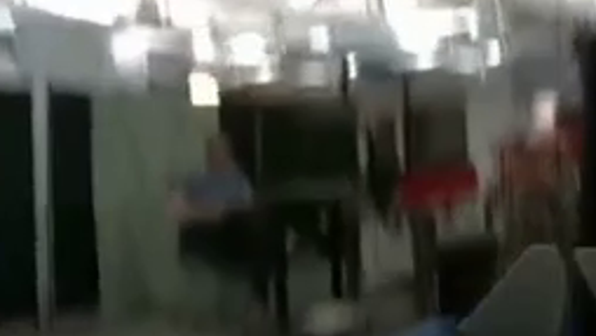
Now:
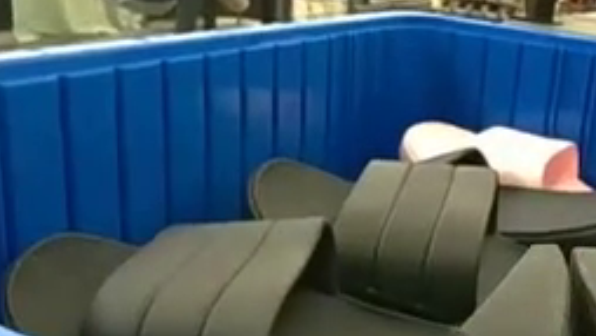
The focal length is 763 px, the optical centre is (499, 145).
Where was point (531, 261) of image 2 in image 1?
moved
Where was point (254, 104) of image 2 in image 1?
out of view
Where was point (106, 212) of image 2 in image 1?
out of view
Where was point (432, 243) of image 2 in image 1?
out of view
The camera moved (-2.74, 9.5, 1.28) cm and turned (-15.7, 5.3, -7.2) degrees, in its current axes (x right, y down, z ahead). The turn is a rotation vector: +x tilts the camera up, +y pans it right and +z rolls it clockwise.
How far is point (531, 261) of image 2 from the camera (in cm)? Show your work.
In image 1: it moved, so can't triangulate
Estimated depth ≈ 9.9 cm
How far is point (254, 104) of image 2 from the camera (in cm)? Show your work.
In image 1: out of view, so can't triangulate
Estimated depth ≈ 48.4 cm
